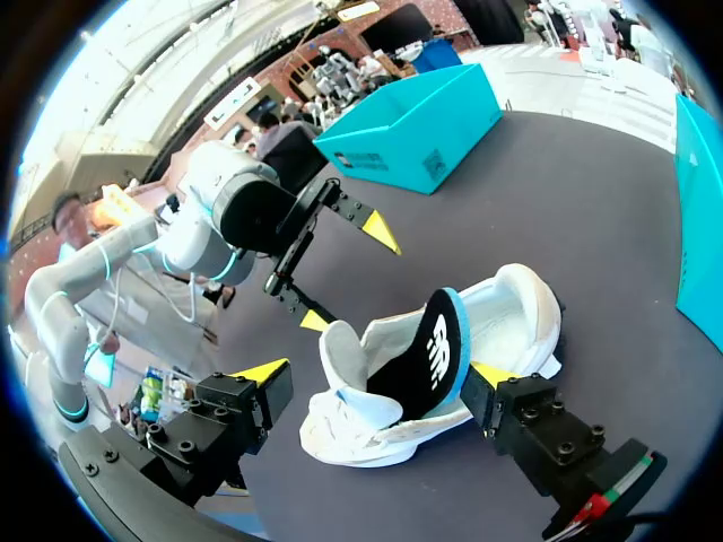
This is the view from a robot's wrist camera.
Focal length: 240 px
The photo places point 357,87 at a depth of 3.261 m.
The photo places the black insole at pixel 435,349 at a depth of 0.118 m.
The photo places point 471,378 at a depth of 0.096 m.
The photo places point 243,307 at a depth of 0.608 m.
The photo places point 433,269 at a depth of 0.308 m.
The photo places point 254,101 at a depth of 4.617 m.
